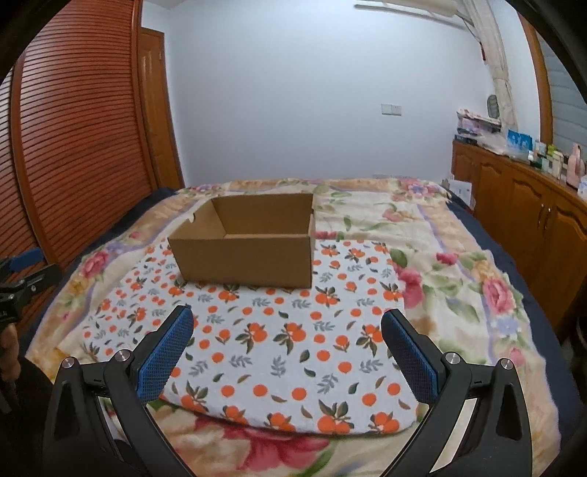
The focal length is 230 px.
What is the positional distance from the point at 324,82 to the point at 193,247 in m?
1.718

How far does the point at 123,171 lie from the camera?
2.704 ft

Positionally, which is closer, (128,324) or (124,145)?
(128,324)

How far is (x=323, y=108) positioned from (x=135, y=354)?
1924mm

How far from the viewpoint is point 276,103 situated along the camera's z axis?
63.56 inches

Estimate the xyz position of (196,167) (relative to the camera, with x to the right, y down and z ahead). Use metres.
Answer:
(-0.902, -0.746, 2.024)

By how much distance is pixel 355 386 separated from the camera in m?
0.269

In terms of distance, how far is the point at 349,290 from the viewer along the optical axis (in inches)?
17.51

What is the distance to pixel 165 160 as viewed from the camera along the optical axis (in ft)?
5.811

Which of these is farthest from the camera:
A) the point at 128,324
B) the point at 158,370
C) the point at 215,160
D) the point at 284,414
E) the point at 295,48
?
the point at 215,160

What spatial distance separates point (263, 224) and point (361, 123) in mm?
1470

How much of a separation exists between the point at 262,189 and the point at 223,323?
0.839 meters

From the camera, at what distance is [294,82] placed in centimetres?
149.4

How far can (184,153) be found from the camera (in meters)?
1.958

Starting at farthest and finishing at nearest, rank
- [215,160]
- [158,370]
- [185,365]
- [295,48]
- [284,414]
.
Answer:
[215,160] → [295,48] → [185,365] → [284,414] → [158,370]

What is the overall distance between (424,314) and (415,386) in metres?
0.383

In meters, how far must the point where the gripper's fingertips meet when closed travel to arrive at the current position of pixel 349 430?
0.237

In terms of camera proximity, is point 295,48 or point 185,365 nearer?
point 185,365

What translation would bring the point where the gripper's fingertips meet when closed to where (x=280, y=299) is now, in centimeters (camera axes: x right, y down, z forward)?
(-1.6, 7.6, 31.4)

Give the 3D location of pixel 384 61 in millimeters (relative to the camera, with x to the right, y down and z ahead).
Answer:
(779, -1462, 1248)

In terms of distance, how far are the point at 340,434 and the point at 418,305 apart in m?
0.301

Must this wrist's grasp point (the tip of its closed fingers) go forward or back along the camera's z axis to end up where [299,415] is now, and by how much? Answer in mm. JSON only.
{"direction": "forward", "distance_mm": 110}

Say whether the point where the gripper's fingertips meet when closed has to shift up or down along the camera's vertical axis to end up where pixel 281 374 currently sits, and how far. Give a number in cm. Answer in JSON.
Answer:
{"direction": "down", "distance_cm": 16.2}

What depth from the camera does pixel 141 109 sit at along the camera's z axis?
832 mm

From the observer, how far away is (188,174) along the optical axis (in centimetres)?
207.4

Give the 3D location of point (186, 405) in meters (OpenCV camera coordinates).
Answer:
(-0.153, 0.245, 0.251)

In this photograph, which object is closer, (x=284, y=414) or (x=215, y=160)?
(x=284, y=414)
